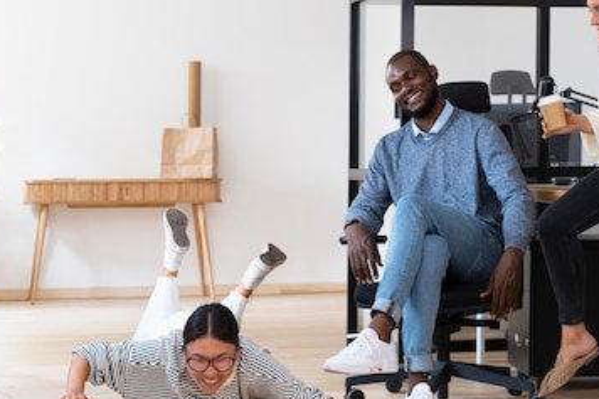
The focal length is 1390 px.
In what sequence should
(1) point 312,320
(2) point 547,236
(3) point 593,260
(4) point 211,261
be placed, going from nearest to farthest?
(2) point 547,236, (3) point 593,260, (1) point 312,320, (4) point 211,261

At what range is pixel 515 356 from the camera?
16.0 feet

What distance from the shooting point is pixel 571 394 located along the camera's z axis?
4.82 m

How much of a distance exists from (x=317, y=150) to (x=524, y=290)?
152 inches

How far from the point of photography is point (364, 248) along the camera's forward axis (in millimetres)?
4417

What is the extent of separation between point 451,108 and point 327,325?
2423mm

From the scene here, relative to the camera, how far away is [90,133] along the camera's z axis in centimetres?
823

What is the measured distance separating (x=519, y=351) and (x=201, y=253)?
3650mm

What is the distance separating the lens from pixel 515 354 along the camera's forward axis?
16.0 feet

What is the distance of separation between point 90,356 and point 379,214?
1.26m

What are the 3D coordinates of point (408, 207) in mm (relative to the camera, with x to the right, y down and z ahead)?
(325, 25, 4179)

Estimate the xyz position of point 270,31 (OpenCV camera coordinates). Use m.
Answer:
(-0.18, -1.02, 8.44)

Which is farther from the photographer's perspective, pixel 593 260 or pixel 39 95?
pixel 39 95

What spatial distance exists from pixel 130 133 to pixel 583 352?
15.7 ft

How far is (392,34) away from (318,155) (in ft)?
10.8

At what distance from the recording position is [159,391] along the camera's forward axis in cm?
387

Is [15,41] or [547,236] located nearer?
[547,236]

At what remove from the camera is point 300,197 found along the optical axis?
27.9 feet

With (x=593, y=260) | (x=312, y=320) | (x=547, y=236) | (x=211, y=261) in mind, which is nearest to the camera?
(x=547, y=236)

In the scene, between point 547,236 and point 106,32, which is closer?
point 547,236

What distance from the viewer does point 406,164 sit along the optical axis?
15.0ft

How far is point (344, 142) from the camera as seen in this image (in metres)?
8.58

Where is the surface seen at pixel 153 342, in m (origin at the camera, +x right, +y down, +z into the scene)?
(-0.40, 0.39, 3.83)
